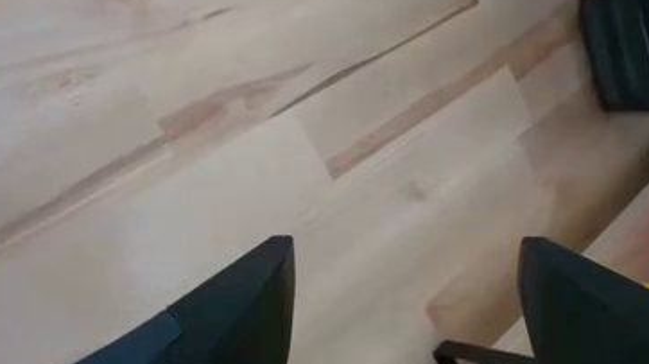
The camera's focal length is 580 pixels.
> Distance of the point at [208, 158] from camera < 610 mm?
yes
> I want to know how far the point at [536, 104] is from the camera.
about 381 mm
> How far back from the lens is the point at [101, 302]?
about 245 mm
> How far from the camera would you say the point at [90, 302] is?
about 243 mm
